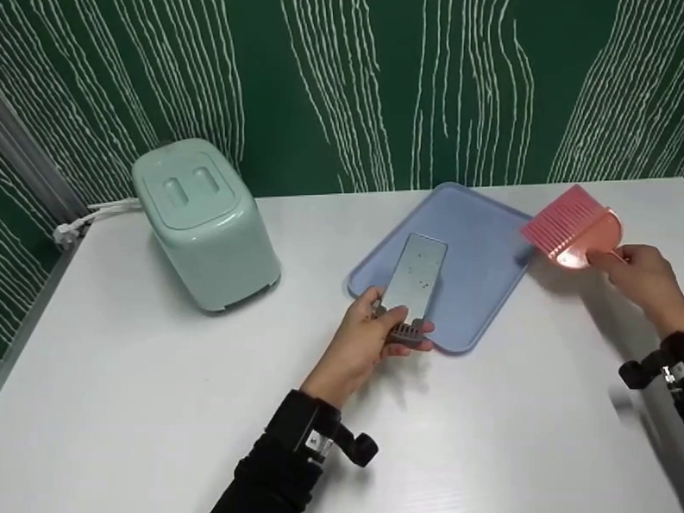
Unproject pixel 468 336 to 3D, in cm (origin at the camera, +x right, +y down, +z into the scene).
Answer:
(17.9, 11.3, 62.6)

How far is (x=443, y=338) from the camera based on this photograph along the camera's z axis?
2.051 ft

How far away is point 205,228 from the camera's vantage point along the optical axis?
24.17 inches

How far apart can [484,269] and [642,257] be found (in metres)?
0.224

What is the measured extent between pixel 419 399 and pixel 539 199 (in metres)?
0.440

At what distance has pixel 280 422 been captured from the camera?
1.577 ft

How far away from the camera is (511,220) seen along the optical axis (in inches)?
29.69

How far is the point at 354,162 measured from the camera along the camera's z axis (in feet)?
2.618

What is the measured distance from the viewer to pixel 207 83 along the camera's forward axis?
69.5cm

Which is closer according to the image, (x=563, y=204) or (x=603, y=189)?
(x=563, y=204)

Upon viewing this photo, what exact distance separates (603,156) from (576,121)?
10.8 cm

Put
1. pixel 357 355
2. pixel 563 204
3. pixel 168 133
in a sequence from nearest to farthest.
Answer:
pixel 357 355, pixel 563 204, pixel 168 133

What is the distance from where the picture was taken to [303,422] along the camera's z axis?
0.478 m

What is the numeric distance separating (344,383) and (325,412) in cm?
3.5

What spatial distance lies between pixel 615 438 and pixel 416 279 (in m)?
0.311

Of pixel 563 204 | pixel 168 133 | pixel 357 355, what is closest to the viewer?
pixel 357 355

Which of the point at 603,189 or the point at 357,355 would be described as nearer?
the point at 357,355

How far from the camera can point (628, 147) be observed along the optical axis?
2.480 ft

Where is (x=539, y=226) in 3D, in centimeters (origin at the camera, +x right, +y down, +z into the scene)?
(29.4, -4.4, 64.5)

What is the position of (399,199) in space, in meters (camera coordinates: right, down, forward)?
(0.107, -0.105, 0.830)

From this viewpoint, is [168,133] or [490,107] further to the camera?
[168,133]

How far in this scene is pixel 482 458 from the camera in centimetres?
52.1

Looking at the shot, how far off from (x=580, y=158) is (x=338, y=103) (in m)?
0.445
